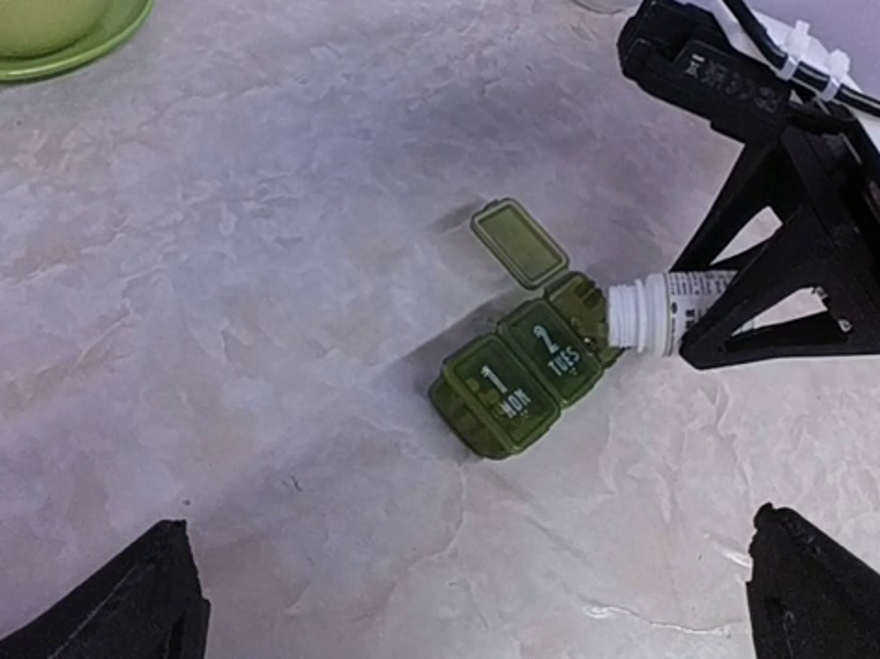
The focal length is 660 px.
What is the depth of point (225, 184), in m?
0.28
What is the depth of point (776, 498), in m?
0.25
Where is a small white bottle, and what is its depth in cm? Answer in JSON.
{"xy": [656, 309], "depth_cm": 23.9}
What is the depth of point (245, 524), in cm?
18.6
